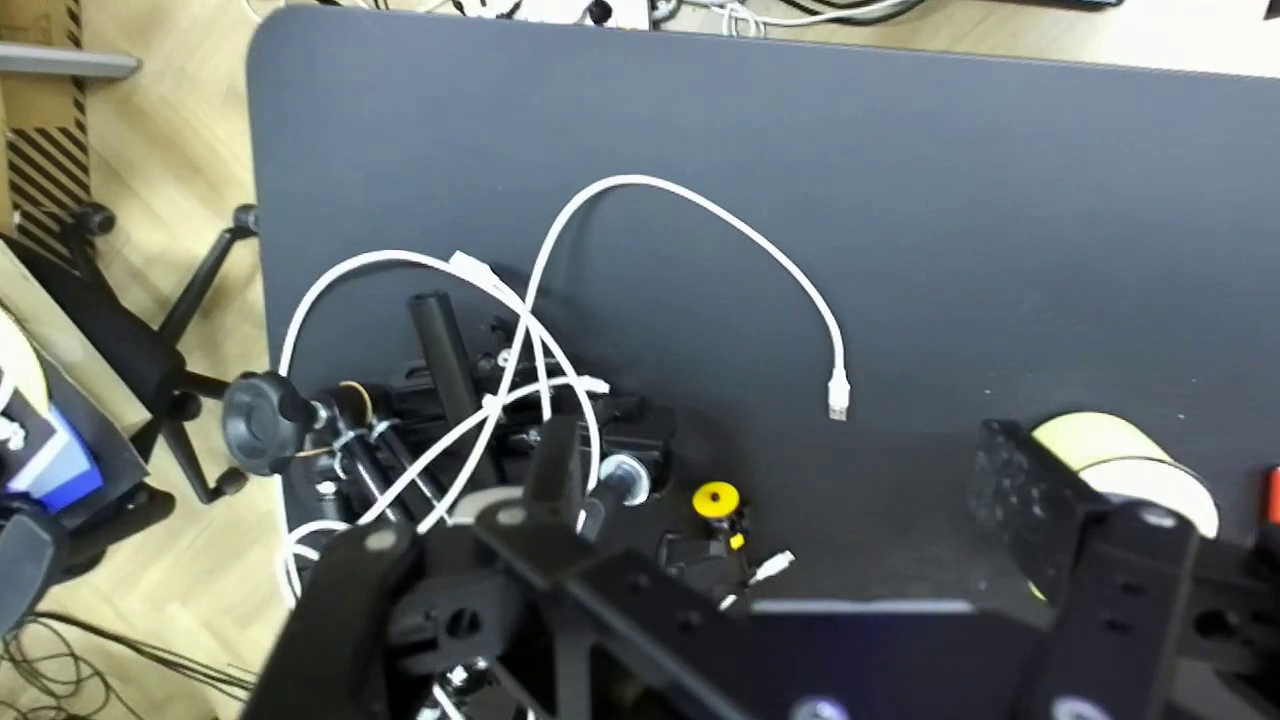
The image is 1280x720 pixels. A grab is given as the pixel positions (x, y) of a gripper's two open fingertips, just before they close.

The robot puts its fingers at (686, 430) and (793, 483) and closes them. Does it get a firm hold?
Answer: No

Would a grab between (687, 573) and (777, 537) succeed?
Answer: Yes

